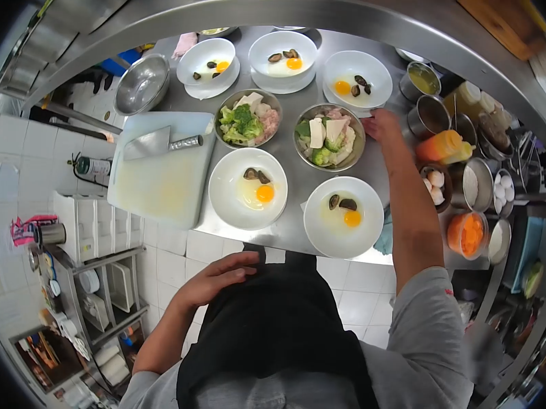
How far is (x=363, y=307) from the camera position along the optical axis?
1.27 meters

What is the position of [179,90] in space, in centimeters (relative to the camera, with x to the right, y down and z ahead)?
(-31.0, -37.0, 56.4)

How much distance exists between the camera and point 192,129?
539mm

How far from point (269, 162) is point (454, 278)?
1.01m

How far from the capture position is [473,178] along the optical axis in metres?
0.42

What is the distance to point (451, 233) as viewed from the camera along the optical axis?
0.45m

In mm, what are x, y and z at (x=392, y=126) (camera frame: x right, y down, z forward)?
(257, -169, 376)

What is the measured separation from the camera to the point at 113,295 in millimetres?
1230

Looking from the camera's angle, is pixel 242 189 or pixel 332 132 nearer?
pixel 332 132

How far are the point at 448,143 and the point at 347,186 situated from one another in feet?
0.93

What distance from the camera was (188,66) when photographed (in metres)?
0.52

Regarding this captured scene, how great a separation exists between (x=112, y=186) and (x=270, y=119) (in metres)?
0.59

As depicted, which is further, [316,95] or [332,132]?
[316,95]

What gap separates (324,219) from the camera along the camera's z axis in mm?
499

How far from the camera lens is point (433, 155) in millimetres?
403

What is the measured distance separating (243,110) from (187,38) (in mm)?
493

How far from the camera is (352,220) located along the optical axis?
1.646 ft

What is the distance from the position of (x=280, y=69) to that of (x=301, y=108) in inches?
5.66

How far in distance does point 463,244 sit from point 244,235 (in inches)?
25.56

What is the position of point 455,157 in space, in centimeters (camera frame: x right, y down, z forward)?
(45.3, -11.5, 36.3)
